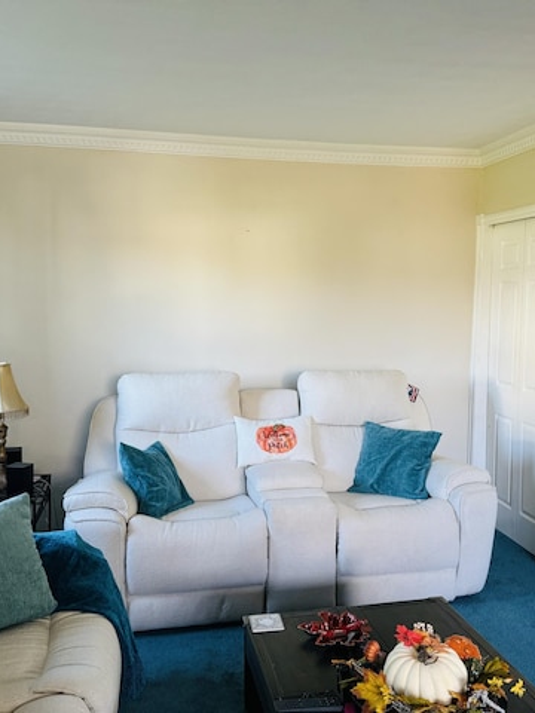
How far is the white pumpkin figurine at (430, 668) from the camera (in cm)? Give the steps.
Edges: (382, 672), (467, 672)
True span ≈ 21.7 cm
Span in pixels = 467 - 382 = 85 px
Focal length ≈ 640 px
Distance from the camera = focal length × true span / span in pixels = 640 × 21.7 / 85 = 163.4 cm
